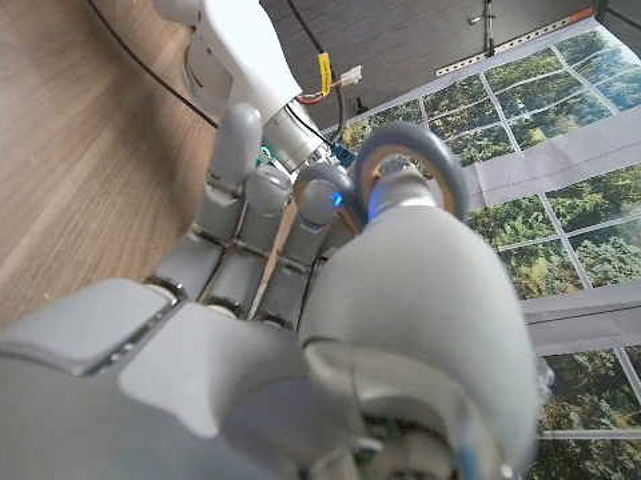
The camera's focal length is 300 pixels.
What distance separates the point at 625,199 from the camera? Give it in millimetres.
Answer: 592
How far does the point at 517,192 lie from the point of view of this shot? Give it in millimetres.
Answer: 718
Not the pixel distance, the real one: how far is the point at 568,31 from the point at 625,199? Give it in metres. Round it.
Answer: 0.66
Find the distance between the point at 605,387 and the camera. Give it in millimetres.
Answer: 475
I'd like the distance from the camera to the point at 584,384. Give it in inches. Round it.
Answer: 19
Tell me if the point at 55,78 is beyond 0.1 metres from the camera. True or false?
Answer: true
